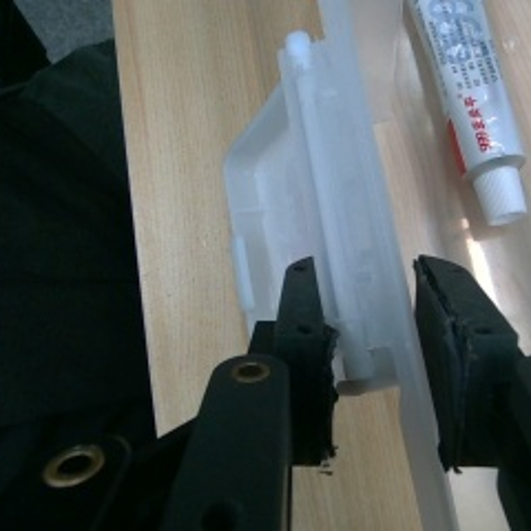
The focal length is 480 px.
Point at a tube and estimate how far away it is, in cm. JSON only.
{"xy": [498, 160], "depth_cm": 15.8}
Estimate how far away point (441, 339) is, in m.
0.080
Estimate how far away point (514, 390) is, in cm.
6.8
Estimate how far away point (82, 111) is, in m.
0.300
